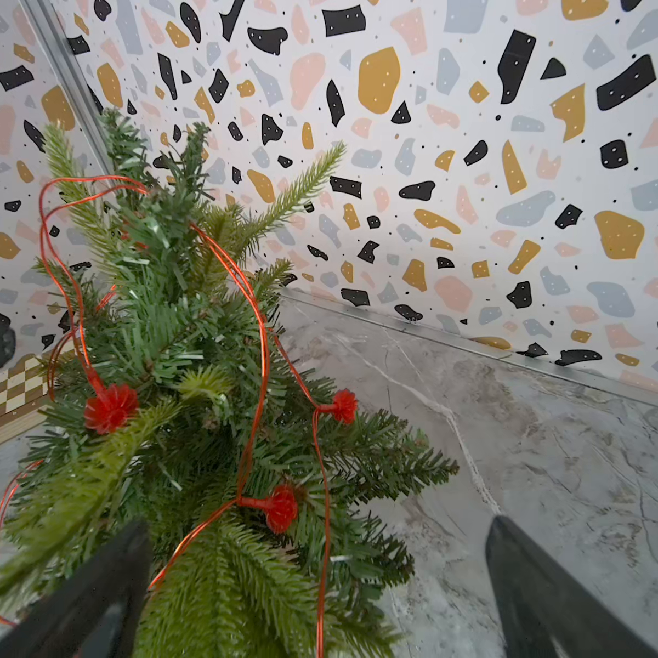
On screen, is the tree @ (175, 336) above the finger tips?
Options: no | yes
yes
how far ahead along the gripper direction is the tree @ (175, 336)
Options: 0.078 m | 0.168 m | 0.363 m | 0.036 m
0.078 m
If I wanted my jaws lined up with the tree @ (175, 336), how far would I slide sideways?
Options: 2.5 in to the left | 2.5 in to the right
2.5 in to the left
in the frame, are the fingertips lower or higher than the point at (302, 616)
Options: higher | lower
higher
